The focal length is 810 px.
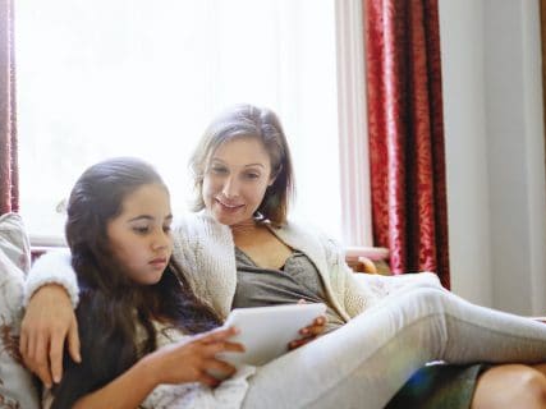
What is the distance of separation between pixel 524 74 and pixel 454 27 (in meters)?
0.34

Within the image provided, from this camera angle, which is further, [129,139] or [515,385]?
[129,139]

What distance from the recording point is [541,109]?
325cm

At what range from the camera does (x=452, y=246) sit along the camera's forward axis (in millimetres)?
3226

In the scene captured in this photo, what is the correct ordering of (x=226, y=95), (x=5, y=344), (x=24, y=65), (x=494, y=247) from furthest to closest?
(x=494, y=247) → (x=226, y=95) → (x=24, y=65) → (x=5, y=344)

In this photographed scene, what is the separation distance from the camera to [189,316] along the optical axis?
159cm

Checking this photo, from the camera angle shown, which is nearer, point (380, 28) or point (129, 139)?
point (129, 139)

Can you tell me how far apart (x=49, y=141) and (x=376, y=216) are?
1.26 metres

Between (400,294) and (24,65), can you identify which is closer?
(400,294)

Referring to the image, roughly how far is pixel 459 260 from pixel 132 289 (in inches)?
80.0

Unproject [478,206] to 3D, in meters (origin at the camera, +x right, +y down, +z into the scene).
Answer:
(0.86, 0.01, 3.34)

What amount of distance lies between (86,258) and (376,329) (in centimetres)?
54

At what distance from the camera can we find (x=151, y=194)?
1527 mm

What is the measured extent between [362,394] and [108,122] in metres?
1.28

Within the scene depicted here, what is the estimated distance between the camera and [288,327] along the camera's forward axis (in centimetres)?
142

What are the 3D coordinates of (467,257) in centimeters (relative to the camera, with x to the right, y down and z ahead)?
(79, 22, 328)

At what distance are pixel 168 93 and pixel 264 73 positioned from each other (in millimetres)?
397

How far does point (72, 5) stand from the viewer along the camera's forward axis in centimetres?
228

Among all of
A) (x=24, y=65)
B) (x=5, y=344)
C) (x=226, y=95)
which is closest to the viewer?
(x=5, y=344)

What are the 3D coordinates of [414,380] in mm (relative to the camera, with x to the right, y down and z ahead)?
(272, 337, 1545)

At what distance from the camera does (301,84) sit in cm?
284

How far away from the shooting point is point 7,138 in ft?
5.83

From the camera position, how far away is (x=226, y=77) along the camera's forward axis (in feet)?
8.61
